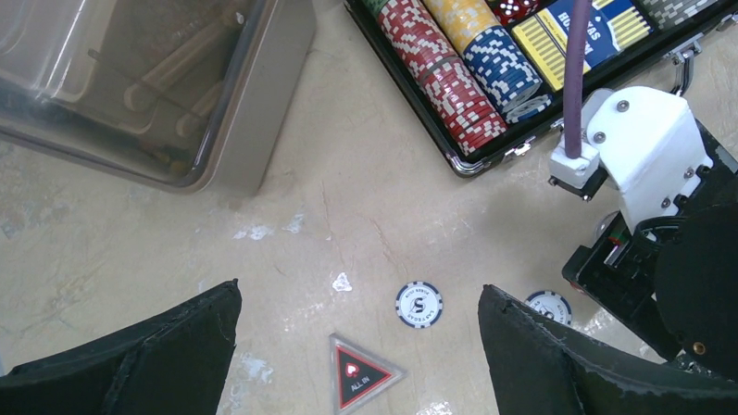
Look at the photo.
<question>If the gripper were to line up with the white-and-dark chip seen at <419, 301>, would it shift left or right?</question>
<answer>My answer: right.</answer>
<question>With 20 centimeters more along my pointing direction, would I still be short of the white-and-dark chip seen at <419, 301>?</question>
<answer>no</answer>
